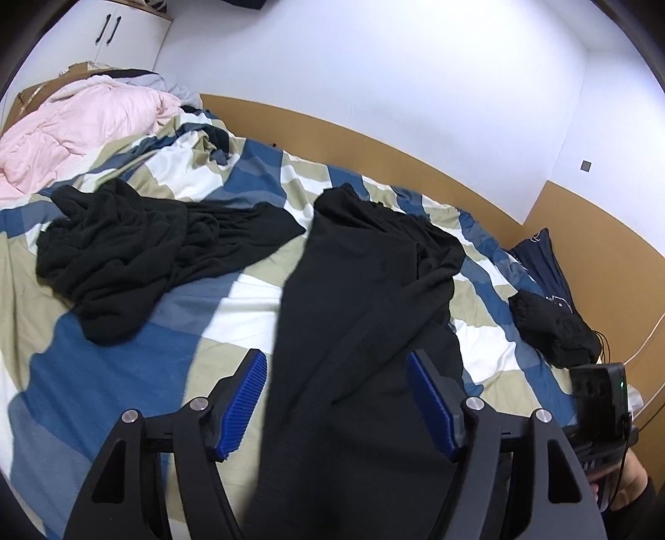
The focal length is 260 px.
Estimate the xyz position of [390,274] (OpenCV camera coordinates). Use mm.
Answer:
(95, -16, 419)

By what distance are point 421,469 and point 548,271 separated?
118.7cm

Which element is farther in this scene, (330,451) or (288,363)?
(288,363)

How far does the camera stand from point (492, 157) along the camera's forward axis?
0.974m

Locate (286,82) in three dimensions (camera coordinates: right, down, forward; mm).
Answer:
(-198, -844, 815)

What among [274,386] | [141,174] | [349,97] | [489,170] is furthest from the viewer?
[489,170]

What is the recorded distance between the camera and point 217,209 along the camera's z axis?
35.8cm

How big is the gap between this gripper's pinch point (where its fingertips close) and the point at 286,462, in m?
0.103

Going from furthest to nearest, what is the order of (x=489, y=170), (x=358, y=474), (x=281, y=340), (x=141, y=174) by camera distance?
(x=489, y=170)
(x=141, y=174)
(x=281, y=340)
(x=358, y=474)

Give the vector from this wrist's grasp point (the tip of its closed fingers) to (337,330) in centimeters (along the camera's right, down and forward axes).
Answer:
(0.5, 1.8, 15.8)

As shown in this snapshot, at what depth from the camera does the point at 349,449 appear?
0.177 meters

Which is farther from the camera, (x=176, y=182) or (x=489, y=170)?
(x=489, y=170)

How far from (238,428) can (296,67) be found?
3.906 ft

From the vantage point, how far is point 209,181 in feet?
1.461

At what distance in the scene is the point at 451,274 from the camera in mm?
480

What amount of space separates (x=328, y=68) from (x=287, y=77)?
0.176 meters

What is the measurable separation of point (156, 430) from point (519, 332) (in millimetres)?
664

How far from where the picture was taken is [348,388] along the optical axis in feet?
0.753

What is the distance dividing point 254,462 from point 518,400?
40.0cm

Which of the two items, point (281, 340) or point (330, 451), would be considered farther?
point (281, 340)

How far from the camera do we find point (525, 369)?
38.7 cm

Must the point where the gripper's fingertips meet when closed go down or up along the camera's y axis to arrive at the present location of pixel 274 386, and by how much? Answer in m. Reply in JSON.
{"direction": "down", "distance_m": 0.053}

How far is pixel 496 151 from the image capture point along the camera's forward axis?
952mm

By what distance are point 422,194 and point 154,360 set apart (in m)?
1.195

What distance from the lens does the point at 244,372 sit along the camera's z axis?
89 millimetres

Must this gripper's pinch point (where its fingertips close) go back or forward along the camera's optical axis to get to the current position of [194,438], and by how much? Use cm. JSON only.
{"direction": "back", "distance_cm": 7.7}

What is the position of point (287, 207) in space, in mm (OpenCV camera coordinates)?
(-98, -164, 522)
